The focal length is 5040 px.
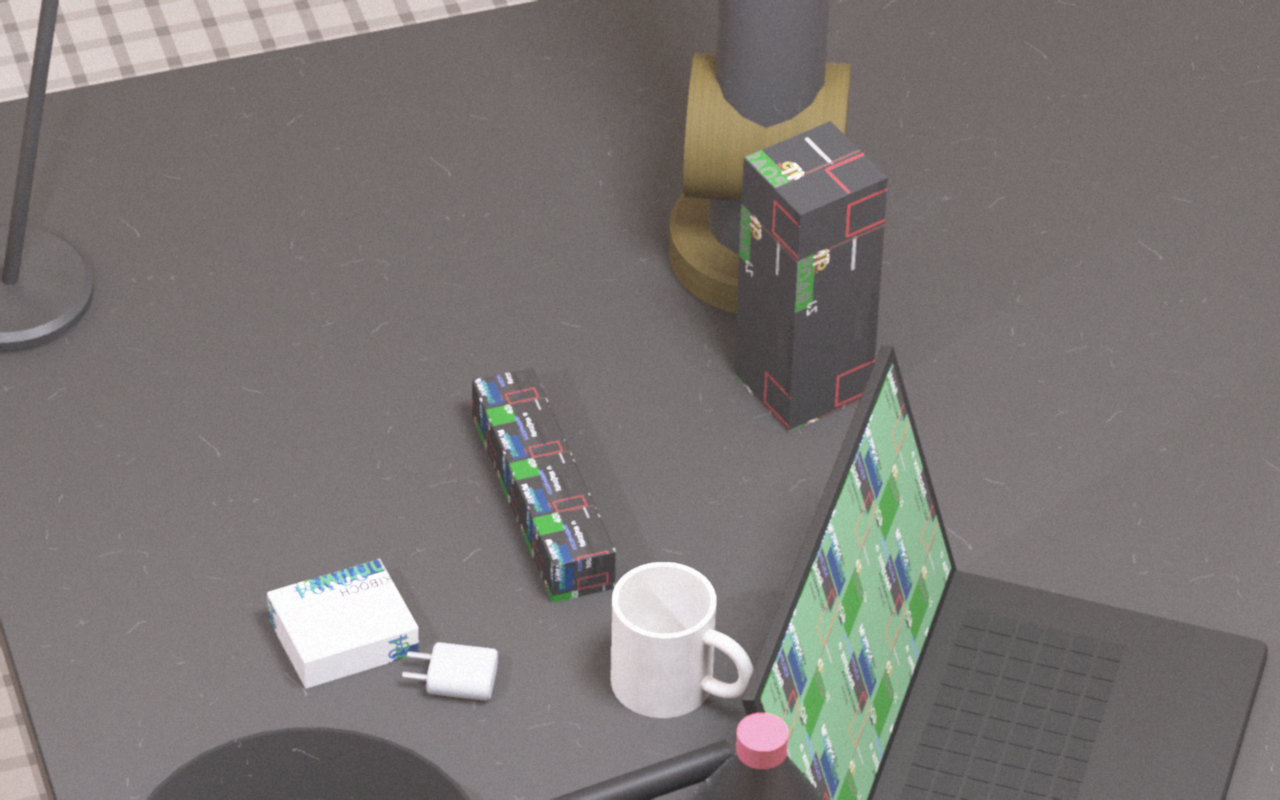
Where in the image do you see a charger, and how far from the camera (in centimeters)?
(458, 671), 339.1 centimeters

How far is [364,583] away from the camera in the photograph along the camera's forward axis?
3438mm

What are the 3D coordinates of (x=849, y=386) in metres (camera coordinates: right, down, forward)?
(0.149, -0.010, 3.595)

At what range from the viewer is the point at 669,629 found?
3.43 metres

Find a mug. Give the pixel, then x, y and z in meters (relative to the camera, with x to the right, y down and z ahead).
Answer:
[669,642], at (0.020, 0.161, 3.340)

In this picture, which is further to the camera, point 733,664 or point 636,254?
point 636,254

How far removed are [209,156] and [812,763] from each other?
2.714ft

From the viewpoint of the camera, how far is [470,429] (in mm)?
3586

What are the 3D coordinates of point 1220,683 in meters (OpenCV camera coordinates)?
(0.392, 0.192, 3.407)

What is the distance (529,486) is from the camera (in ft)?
11.46

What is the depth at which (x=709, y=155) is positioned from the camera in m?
3.59

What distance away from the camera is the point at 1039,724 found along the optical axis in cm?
337.6

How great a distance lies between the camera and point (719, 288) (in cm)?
366.1

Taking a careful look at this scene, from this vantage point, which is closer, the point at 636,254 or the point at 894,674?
the point at 894,674

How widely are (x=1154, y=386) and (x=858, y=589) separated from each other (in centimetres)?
42.5

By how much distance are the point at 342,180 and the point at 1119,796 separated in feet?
2.68

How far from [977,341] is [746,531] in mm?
259

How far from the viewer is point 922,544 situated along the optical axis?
3.41 metres
